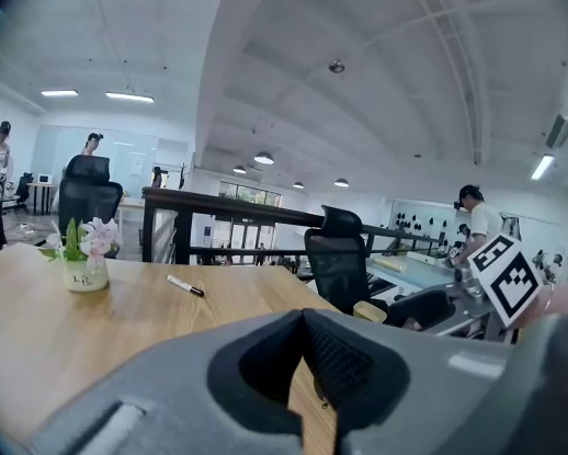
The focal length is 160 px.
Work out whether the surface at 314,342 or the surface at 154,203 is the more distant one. Depth comparison of the surface at 314,342 and the surface at 154,203: the farther is the surface at 154,203.
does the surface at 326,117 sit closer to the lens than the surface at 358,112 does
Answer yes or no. No.
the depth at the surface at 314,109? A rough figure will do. The z-distance from the camera to the surface at 314,109 is 321 cm.
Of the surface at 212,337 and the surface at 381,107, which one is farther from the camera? Out of the surface at 381,107 and the surface at 212,337, the one further from the camera is the surface at 381,107.
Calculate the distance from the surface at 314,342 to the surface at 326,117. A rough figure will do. The distance separating the surface at 314,342 and the surface at 326,117 is roughly 439 cm.
